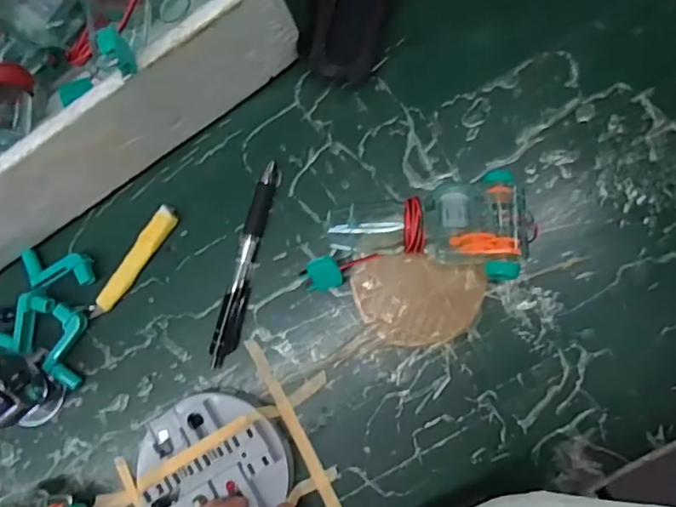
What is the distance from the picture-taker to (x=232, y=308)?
0.37 meters

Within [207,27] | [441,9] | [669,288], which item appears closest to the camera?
[207,27]

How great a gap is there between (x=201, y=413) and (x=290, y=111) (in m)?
0.21

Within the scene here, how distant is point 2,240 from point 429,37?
324mm

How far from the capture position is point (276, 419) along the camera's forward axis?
0.37m

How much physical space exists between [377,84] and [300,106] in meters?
0.06

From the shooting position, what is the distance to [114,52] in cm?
27.3

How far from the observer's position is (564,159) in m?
0.35

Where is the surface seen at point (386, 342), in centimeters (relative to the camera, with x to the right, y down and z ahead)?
(3.2, 5.9, 36.3)

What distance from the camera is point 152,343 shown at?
1.272 ft

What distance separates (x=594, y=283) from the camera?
13.71 inches

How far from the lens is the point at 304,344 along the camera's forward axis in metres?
0.37

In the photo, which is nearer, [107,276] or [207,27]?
[207,27]

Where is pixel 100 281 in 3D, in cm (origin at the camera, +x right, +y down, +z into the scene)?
(-17.1, 2.1, 39.4)

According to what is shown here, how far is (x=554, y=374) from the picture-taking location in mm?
346

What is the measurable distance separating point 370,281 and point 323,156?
0.09m

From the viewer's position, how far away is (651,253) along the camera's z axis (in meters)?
0.34

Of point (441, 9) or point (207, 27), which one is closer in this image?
point (207, 27)

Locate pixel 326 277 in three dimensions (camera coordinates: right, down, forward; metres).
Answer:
(-0.007, 0.016, 0.353)

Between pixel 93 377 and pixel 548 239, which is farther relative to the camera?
pixel 93 377

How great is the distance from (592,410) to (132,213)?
1.108 feet

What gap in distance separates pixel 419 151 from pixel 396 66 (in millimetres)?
63

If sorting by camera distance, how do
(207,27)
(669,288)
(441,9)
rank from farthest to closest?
(441,9), (669,288), (207,27)
